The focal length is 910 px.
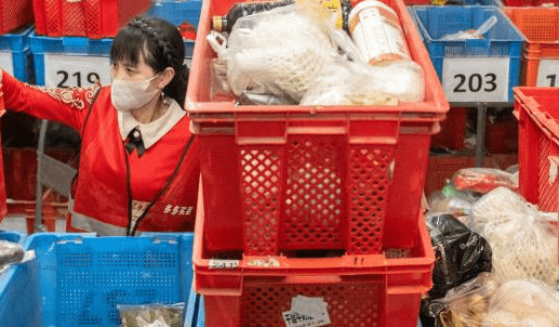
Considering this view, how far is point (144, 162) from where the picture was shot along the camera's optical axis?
327 centimetres

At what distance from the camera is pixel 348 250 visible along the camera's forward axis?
6.94ft

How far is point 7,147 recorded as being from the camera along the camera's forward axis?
219 inches

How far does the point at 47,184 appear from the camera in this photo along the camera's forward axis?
4.15m

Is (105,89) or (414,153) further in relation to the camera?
(105,89)

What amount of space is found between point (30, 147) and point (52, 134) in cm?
22

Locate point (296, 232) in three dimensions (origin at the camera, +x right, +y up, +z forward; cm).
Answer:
(4, -16, 211)

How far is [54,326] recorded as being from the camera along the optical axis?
2.95 metres

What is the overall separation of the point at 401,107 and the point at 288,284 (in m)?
0.53

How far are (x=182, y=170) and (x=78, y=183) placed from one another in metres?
0.51

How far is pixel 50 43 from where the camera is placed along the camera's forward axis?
5.06 m

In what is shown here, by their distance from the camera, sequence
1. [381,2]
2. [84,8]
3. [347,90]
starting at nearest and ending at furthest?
1. [347,90]
2. [381,2]
3. [84,8]

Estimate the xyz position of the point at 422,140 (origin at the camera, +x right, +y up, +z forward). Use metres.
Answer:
(0.31, 0.05, 1.98)

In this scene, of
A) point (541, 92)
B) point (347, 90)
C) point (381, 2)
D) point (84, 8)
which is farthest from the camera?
point (84, 8)

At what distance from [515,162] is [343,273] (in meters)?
3.97

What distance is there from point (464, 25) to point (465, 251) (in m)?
3.52

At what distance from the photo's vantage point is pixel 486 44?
495cm

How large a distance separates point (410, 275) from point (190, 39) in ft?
11.1

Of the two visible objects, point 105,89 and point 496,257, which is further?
point 105,89

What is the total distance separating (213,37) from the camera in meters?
2.27

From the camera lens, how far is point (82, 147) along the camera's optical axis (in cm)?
341

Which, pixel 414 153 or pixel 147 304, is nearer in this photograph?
pixel 414 153

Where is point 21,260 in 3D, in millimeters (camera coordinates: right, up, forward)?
(-763, -284, 2770)
